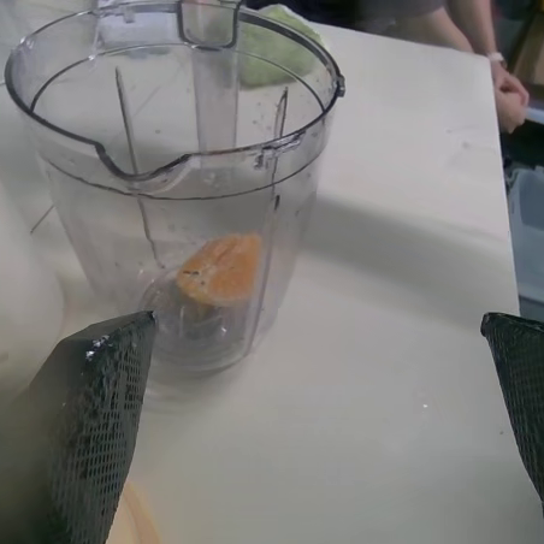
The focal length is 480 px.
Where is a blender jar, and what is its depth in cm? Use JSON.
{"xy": [153, 126], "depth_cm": 25.2}
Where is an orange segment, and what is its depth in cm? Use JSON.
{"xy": [218, 277], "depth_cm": 21.1}
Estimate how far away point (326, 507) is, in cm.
24.9
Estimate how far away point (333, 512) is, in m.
0.248
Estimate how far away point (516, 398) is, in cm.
8.8
